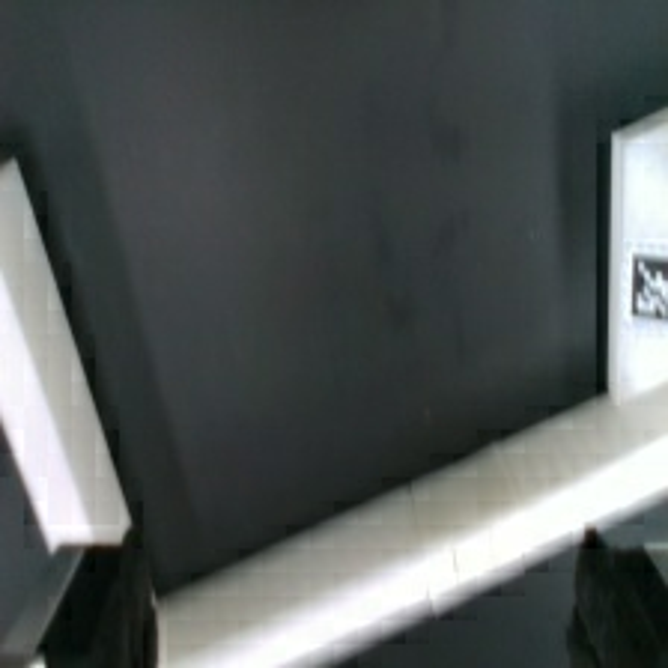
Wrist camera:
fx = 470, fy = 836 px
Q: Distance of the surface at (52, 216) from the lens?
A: In this image, the depth of the surface at (52, 216) is roughly 21.0 centimeters.
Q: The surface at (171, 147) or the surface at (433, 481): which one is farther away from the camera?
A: Given the surface at (171, 147) and the surface at (433, 481), the farther one from the lens is the surface at (433, 481).
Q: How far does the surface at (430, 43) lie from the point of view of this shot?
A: Measured from the camera, the surface at (430, 43) is 21.0 centimeters away.
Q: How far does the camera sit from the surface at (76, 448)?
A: From the lens, the surface at (76, 448) is about 21.5 centimeters away.
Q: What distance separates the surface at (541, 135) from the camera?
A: The distance between the lens and the surface at (541, 135) is 22.7 centimeters.
